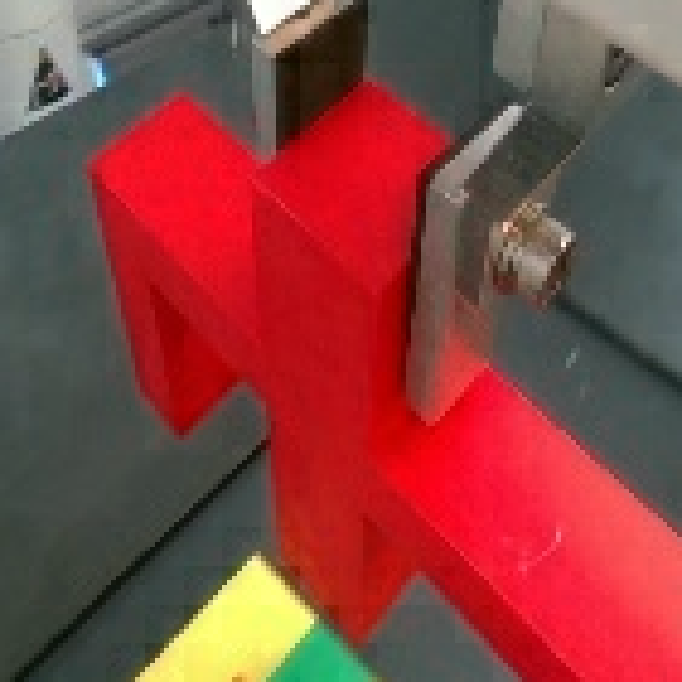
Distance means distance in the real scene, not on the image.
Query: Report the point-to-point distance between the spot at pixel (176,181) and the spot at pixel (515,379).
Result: around 0.457 m
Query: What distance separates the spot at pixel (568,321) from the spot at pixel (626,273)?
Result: around 0.054 m
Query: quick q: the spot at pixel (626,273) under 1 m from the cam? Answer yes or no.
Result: yes
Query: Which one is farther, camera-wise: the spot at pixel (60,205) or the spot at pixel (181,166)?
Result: the spot at pixel (60,205)
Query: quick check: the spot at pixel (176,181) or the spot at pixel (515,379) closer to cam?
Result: the spot at pixel (176,181)
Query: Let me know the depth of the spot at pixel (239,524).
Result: around 0.502 m
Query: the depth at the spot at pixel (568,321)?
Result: around 0.651 m
